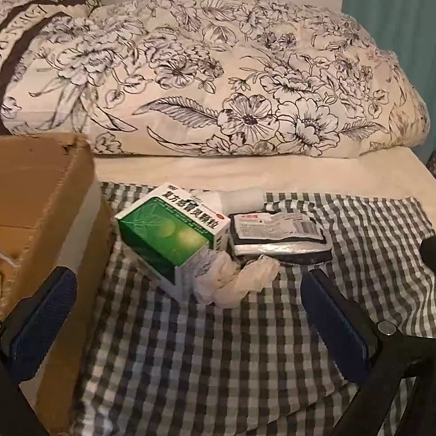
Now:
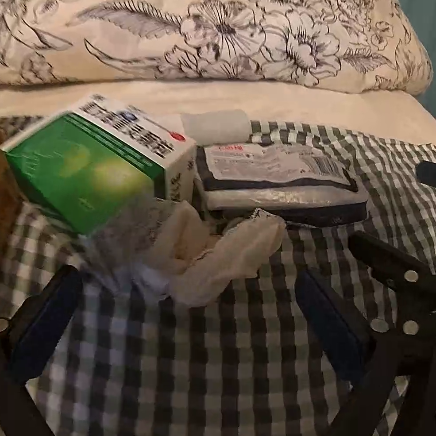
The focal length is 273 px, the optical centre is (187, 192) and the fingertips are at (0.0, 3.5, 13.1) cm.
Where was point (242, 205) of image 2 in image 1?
[254, 252]
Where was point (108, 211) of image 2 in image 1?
[186, 256]
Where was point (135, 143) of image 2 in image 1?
[198, 220]
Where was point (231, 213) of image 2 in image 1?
[248, 257]
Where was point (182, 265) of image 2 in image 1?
[220, 284]
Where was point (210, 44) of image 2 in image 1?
[238, 133]
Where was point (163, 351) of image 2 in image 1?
[207, 335]
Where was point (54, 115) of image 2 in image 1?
[147, 198]
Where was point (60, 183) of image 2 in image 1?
[160, 241]
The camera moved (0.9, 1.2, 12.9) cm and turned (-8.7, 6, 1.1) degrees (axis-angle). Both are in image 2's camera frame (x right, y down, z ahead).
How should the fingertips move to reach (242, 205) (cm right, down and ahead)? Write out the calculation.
Match in image 1: (254, 252)
Lens distortion: too large to triangulate
Depth by eye ≈ 15.3 cm
Right of the camera = (x − centre x) × depth / focal length = (242 − 187) × 15.3 / 273 = 3.1 cm
Down from the camera = (y − centre y) × depth / focal length = (205 − 192) × 15.3 / 273 = 0.7 cm
Offset = (right, down, depth) − fingertips = (3.1, 0.7, 15.3) − (0.0, 3.5, 13.1) = (3.1, -2.8, 2.2) cm
If I closed now, would that point be between the fingertips? no
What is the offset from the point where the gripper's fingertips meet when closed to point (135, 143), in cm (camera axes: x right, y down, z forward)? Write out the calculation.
Match in image 1: (198, 220)
Lens distortion: small
Without the rotation = (198, 220) rotated by (8.7, -6, -1.1) degrees = (169, 178)
Parallax in y = 178 − 143 = 35 px
Pixels from centre = 178 − 192 = -14 px
Depth = (focal length × move down − pixels from centre × move ahead) / parallax = (273 × 1.2 − (-14) × 12.9) / 35 = (327.6 − (-180.6)) / 35 = 508.2 / 35 = 14.5 cm
Right of the camera ≈ -2.9 cm
Down from the camera ≈ -2.7 cm
Offset = (right, down, depth) − fingertips = (-2.9, -2.7, 14.5) − (0.0, 3.5, 13.1) = (-2.9, -6.2, 1.4) cm
If I closed now, would that point be between the fingertips? no
